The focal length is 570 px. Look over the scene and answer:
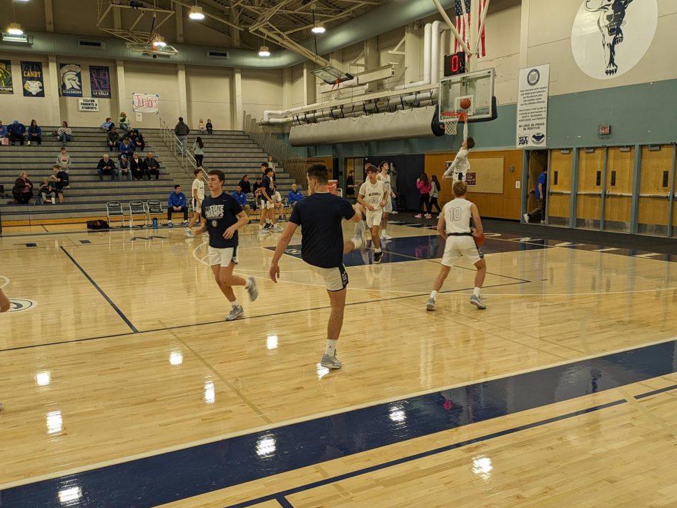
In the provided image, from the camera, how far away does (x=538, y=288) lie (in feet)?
29.5

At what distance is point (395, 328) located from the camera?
6.80 metres

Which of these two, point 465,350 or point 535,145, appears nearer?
point 465,350

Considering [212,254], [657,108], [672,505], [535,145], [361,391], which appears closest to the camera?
[672,505]

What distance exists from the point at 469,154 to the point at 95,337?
17508 millimetres

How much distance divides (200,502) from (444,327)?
419 cm

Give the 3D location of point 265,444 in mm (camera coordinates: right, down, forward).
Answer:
(-496, 1297, 3888)

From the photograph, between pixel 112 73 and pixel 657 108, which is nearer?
pixel 657 108

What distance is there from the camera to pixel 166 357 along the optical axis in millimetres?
5799

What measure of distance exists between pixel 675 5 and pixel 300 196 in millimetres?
12552

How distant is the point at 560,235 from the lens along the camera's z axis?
16.2 m

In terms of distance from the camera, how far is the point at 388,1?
77.5ft

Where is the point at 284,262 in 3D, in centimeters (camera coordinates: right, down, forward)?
(-111, 17, 1170)

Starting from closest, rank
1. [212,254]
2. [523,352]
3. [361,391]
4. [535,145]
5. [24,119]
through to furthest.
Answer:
[361,391]
[523,352]
[212,254]
[535,145]
[24,119]

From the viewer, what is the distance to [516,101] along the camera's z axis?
767 inches

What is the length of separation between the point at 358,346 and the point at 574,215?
1422 cm

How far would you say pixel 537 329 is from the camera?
668 cm

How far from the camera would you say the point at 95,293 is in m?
8.98

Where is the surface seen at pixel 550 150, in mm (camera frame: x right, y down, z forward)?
(6958, -3389, 18701)

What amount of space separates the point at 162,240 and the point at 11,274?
554 cm

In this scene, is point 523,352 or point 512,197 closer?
point 523,352

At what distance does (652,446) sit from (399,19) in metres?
21.6

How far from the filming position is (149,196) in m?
23.5
